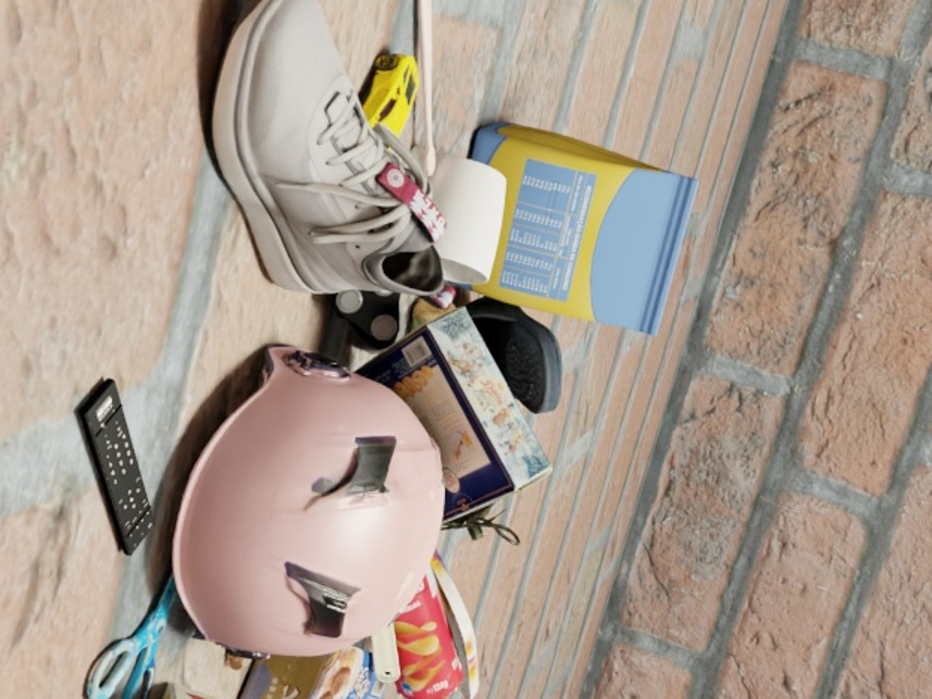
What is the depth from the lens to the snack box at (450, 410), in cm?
108.1
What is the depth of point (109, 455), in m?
0.83
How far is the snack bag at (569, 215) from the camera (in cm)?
129.0
